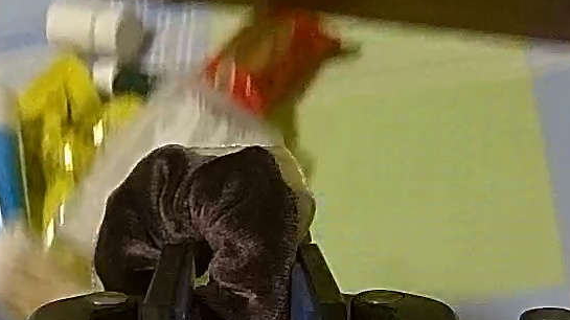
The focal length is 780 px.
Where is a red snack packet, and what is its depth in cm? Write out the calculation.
Position in the image: (273, 53)
Edges: (242, 28), (299, 87)
Apparent size = √((299 − 242)² + (87 − 28)²) = 82 px
Real size ≈ 3.6 cm
Depth = focal length × real size ÷ apparent size = 780 × 3.6 ÷ 82 = 34.2 cm
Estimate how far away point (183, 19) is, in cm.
39.9
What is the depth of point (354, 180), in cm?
31.3
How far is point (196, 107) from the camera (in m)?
0.311
